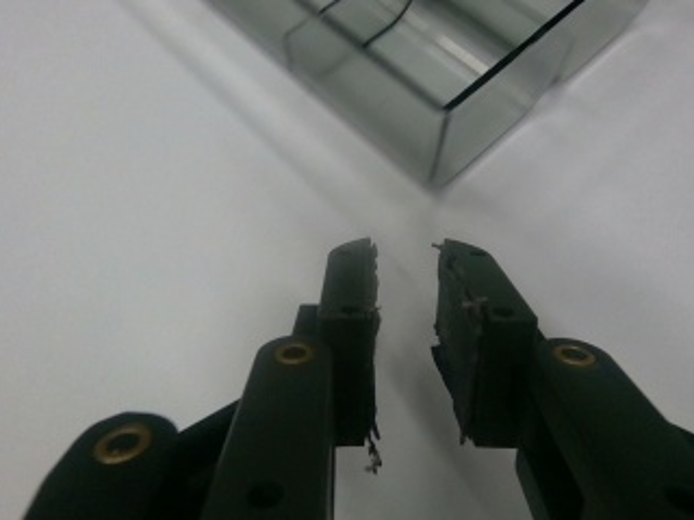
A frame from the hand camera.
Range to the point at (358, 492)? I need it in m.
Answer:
It's roughly 0.119 m from the lens.
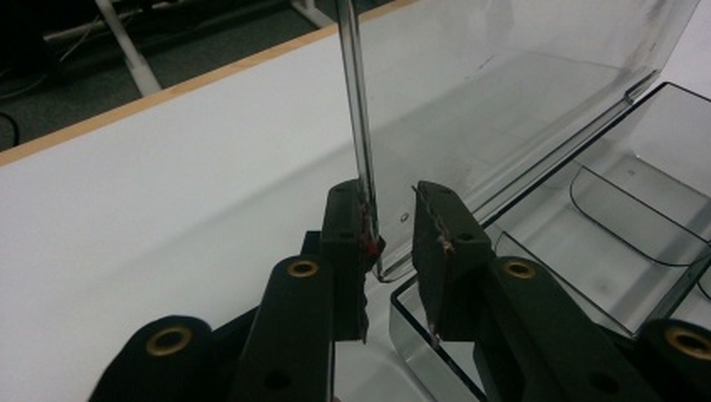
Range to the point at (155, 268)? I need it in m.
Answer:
It's roughly 0.174 m from the lens.
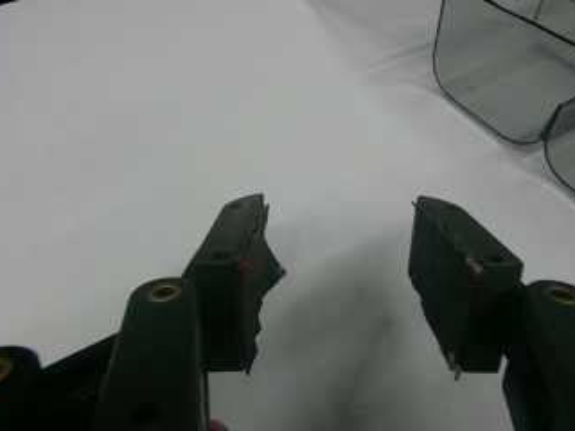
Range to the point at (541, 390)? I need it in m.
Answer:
It's roughly 0.058 m from the lens.
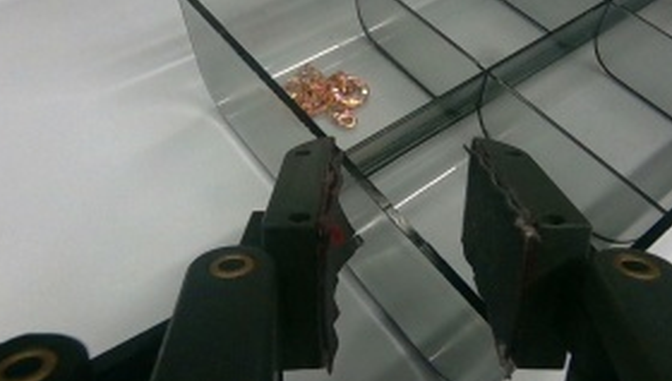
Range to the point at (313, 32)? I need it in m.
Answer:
It's roughly 0.179 m from the lens.
